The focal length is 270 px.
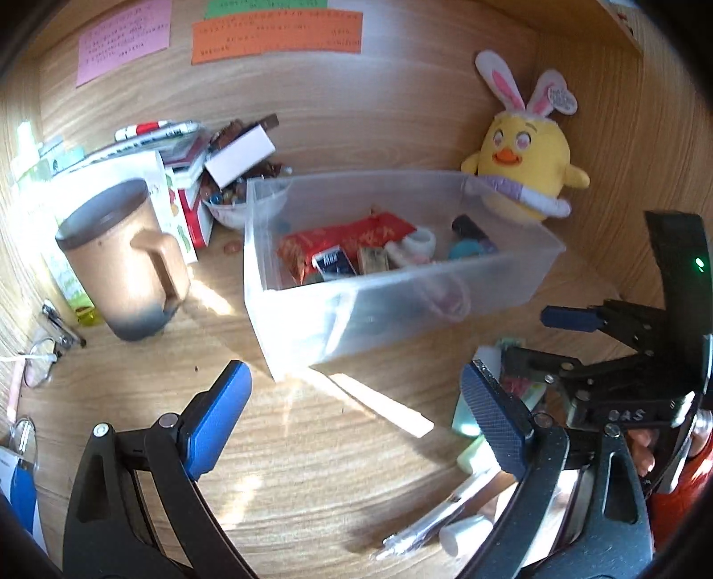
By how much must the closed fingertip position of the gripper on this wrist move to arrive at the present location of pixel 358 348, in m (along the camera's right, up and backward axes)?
(0.001, -0.008, -0.062)

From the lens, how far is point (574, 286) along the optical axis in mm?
272

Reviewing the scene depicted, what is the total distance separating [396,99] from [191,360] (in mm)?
391

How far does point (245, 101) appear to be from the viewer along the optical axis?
25.9 centimetres

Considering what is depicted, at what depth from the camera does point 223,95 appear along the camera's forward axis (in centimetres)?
24.3

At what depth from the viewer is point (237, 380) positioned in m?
0.09

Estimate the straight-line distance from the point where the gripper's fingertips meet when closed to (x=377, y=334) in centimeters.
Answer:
5.8

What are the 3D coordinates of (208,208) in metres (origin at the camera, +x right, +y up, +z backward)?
(-0.175, 0.093, -0.278)

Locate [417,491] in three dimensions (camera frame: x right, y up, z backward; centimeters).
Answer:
(3.5, -11.9, -12.5)

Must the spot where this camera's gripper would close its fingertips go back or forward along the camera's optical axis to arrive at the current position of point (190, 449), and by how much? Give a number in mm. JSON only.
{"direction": "back", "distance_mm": 74}

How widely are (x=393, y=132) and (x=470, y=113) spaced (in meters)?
0.14

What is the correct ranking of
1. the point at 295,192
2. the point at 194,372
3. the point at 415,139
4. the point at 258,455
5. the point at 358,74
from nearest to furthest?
the point at 258,455
the point at 194,372
the point at 295,192
the point at 358,74
the point at 415,139

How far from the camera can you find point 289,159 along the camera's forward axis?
330mm

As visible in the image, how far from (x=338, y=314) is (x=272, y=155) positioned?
0.27m

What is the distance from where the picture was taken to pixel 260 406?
160mm

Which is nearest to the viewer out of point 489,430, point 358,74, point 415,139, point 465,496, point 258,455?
point 489,430

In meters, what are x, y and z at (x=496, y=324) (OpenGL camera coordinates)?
(0.125, -0.033, -0.223)

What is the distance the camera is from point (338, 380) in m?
0.18

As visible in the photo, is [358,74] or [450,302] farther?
[358,74]

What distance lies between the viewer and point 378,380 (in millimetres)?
182

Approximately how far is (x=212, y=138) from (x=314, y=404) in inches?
12.24

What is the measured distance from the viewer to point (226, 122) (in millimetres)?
268

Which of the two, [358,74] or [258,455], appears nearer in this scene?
[258,455]

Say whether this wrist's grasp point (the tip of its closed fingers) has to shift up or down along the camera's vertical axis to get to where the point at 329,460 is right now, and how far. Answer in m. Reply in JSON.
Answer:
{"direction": "down", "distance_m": 0.067}

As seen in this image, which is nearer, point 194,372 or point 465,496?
point 465,496

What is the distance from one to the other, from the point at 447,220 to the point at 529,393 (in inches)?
9.54

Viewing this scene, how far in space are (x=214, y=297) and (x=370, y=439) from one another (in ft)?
0.59
